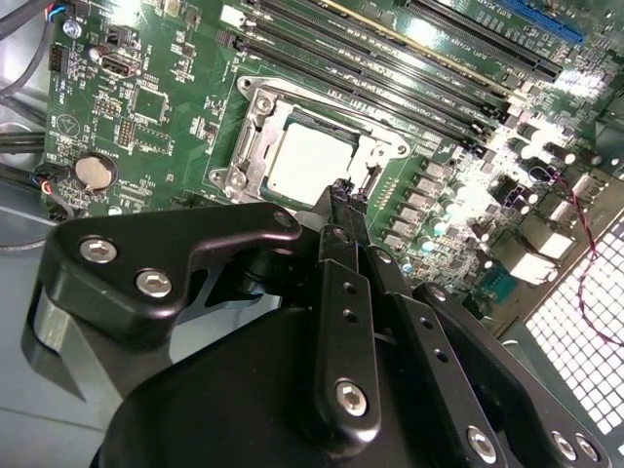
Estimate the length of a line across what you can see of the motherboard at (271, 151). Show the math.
Physical span ≈ 31.9 cm
Opposite edges: (46, 151), (596, 151)
Span in pixels = 596 - 46 = 550 px
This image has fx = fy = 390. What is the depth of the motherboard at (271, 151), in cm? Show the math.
Distance = focal length · physical span / span in pixels = 390 · 31.9 / 550 = 22.6 cm
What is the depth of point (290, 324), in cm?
8.5
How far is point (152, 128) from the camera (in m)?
0.213
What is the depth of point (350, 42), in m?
0.192
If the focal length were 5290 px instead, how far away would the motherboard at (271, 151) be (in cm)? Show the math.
Distance = focal length · physical span / span in pixels = 5290 · 31.9 / 550 = 306.8 cm
